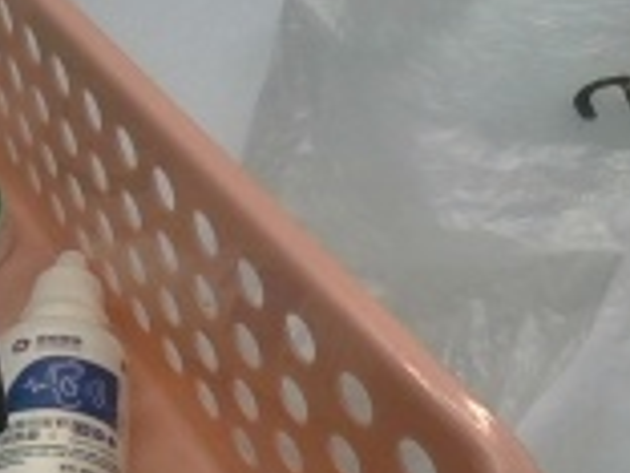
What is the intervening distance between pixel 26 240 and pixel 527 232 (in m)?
0.147

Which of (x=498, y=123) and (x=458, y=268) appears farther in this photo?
(x=498, y=123)

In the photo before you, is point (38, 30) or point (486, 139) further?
point (486, 139)

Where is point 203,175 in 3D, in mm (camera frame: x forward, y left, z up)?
(154, 19, 10)

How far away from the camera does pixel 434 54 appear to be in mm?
341

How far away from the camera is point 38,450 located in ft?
0.554

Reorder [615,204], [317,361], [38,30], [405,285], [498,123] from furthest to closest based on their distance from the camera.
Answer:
1. [498,123]
2. [615,204]
3. [405,285]
4. [38,30]
5. [317,361]

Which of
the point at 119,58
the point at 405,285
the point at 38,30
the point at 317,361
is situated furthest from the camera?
the point at 405,285

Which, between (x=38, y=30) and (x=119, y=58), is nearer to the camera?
(x=119, y=58)

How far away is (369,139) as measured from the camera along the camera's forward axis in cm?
30.1

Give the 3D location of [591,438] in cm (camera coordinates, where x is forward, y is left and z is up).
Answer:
(21.2, -6.9, -5.1)

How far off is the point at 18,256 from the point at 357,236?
0.095m

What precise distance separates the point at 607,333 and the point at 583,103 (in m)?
0.114

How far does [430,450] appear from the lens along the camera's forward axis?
0.400 feet

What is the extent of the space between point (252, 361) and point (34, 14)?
0.092 meters

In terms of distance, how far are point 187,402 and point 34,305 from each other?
1.63 inches

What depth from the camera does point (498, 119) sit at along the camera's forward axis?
1.020 ft

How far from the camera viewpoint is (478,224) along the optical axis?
270 millimetres

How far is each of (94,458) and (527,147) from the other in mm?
187

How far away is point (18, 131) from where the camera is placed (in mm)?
242

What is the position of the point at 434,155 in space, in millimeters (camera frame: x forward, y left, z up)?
(295, -40, 27)

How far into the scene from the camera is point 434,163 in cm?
29.2

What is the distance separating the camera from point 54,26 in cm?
19.0
